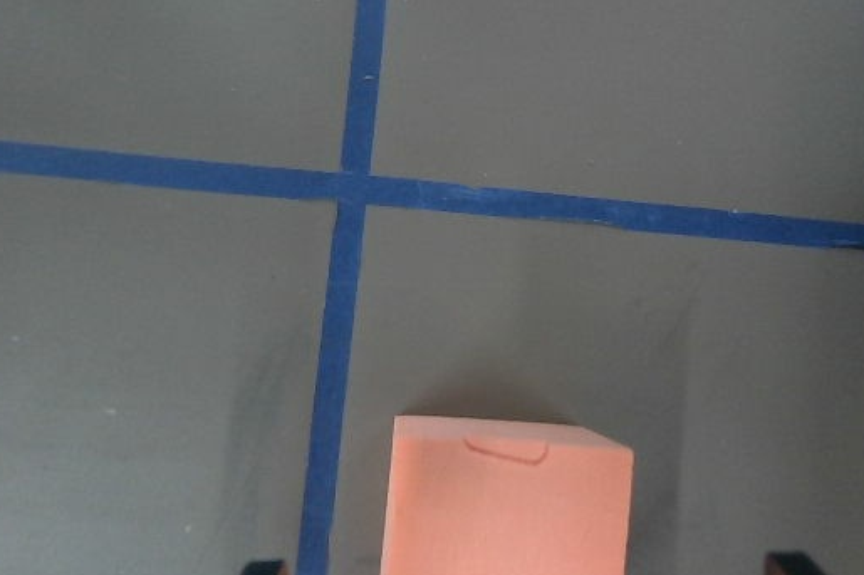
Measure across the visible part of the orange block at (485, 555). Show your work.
True span ≈ 5.9 cm
Edges: (383, 549), (622, 564)
Span in pixels = √((622 − 383)² + (564 − 549)²) = 239 px
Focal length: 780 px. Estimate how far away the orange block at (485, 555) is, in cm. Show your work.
Depth = focal length × true span ÷ span in pixels = 780 × 5.9 ÷ 239 = 19.3 cm
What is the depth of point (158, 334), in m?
0.247
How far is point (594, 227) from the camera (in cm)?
25.8
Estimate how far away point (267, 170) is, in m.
0.252
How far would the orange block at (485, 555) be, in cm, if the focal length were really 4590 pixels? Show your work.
Depth = focal length × true span ÷ span in pixels = 4590 × 5.9 ÷ 239 = 113.3 cm
